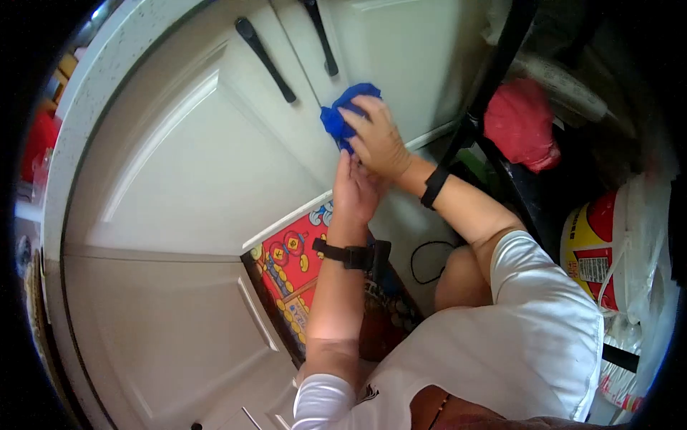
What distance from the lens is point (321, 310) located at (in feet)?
1.085

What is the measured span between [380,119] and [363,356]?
72.4cm

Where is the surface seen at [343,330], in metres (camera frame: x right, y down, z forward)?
(-0.012, 0.160, 0.330)

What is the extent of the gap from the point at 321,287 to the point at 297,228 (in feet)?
1.588

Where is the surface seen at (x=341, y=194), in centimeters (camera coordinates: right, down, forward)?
(-1.5, -6.0, 36.3)

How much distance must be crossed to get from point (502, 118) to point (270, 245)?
0.811 m

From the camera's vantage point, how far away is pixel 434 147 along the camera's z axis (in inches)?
26.25

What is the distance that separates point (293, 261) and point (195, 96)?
67.9 centimetres

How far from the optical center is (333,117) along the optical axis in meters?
0.295

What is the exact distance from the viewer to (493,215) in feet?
0.943

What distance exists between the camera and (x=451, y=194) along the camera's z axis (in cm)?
32.0

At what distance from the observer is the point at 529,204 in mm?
264

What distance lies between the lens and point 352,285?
0.350 m

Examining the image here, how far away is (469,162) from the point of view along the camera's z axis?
1.577ft

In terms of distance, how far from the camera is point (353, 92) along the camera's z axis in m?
0.277

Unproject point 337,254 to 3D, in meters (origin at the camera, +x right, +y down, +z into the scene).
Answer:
(-0.020, 0.038, 0.352)
